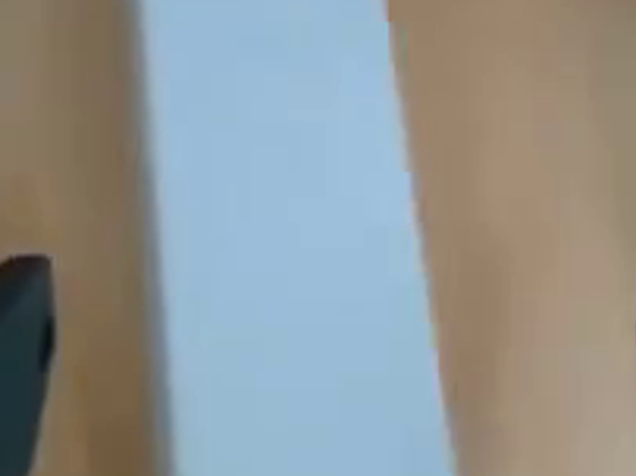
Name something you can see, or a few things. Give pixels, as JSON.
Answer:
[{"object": "strip", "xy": [261, 42]}]

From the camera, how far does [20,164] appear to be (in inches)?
6.23

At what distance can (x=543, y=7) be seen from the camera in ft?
0.699

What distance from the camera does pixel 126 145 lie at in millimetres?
167

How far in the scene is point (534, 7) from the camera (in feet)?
0.696

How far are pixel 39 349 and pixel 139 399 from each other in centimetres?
6.2

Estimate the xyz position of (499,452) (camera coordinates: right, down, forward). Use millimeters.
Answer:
(32, 38, 188)

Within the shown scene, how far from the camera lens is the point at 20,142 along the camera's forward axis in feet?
0.521

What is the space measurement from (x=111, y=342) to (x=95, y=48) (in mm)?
49

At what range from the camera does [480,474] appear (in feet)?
0.610

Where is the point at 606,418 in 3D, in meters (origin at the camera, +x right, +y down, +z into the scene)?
(0.055, 0.034, 0.201)

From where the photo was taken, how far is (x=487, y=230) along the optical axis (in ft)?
0.644

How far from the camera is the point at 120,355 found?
16.0 centimetres
